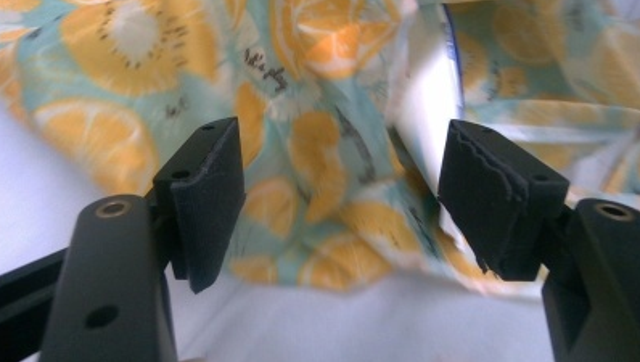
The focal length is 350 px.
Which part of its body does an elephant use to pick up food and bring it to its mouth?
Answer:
An elephant uses its trunk to pick up food and bring it to its mouth.
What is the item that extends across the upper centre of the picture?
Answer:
It is a thin, crumpled, flexible item with a fruit pattern in yellow-orange on a pale teal background.
Please tell me the depth of the point at (317, 145) as seen from the camera.
Answer:
169 mm
what depth is the point at (391, 266) at
Answer:
163 mm
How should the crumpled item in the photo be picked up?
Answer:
Pinch a fold gently and lift slowly.
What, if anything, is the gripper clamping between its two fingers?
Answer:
Nothing; the fingers are spread apart.
